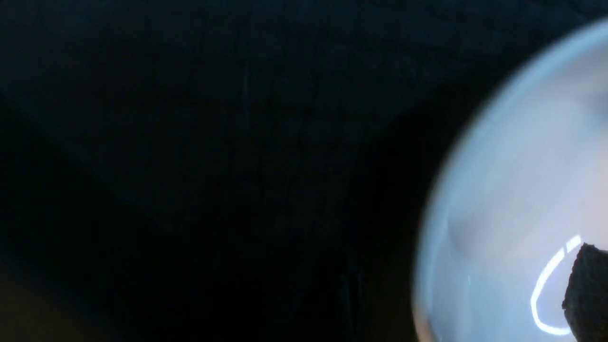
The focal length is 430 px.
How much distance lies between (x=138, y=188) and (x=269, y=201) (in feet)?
0.113

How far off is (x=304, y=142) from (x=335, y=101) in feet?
0.046

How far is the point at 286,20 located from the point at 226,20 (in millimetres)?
14

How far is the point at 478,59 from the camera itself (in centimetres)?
12.2

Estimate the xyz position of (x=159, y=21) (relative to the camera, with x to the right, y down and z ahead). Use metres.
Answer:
(-0.032, -0.034, 0.095)

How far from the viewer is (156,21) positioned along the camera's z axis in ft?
0.312

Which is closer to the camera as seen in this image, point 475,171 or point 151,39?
point 151,39

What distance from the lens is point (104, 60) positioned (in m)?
0.095

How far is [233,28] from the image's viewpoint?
0.330 ft

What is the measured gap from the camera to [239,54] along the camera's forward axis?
0.104 m

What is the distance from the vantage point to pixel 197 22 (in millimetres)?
98

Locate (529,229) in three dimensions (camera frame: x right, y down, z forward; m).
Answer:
(0.078, 0.019, 0.151)

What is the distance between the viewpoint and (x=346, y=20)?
108mm

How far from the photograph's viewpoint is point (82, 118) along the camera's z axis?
9.9cm

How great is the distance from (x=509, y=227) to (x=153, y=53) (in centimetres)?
12.4

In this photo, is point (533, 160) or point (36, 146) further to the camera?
point (533, 160)

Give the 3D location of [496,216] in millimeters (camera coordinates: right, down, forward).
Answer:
(63, 13, 143)

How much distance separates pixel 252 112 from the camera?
4.35 inches

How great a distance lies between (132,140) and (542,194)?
0.130m
